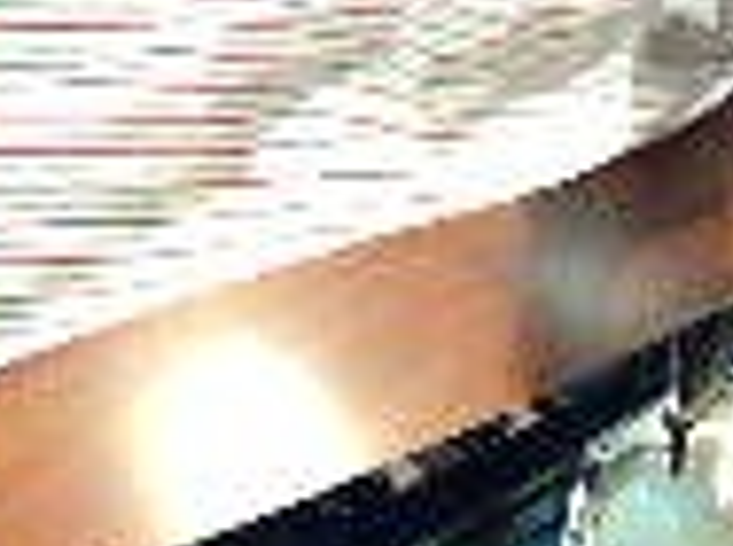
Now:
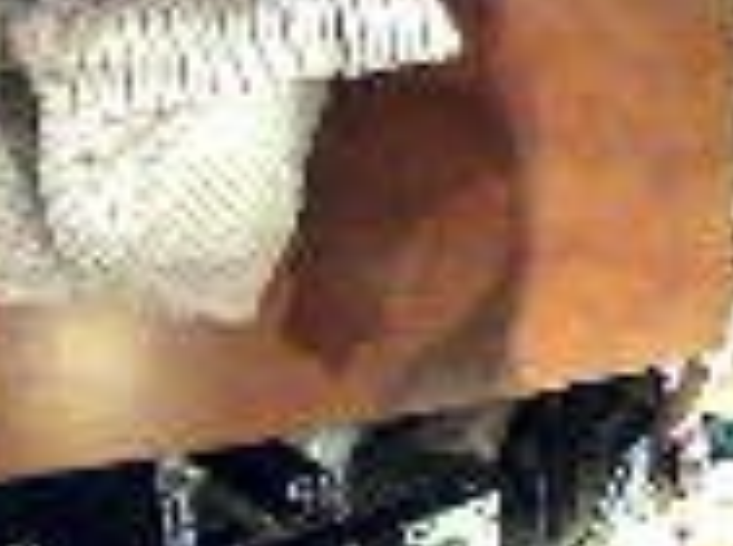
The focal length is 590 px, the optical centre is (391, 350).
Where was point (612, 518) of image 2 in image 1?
out of view
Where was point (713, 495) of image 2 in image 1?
out of view
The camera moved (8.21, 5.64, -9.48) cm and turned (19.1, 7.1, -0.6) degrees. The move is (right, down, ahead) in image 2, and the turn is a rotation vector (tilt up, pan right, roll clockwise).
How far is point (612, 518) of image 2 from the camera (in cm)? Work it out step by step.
Same point in image 1: out of view, so can't triangulate
Depth ≈ 98.0 cm
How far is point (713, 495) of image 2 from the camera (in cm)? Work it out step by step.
Same point in image 1: out of view, so can't triangulate
Depth ≈ 113.5 cm
